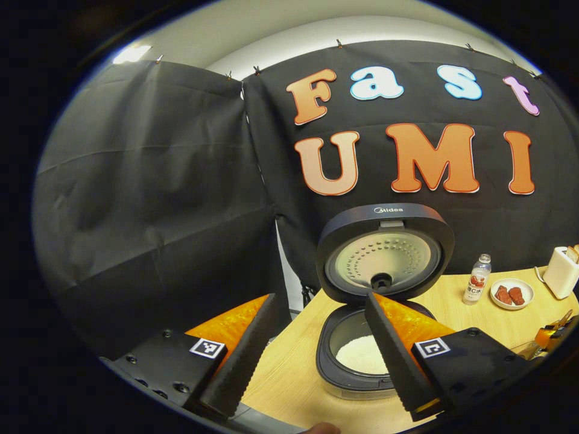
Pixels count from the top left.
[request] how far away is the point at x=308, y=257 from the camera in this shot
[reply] 1150 mm
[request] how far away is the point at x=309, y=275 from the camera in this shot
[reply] 1187 mm
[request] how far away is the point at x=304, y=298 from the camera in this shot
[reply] 1250 mm
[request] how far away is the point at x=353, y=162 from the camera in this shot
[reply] 752 mm
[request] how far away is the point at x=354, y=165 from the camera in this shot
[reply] 756 mm
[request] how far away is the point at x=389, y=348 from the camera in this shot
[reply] 69 mm
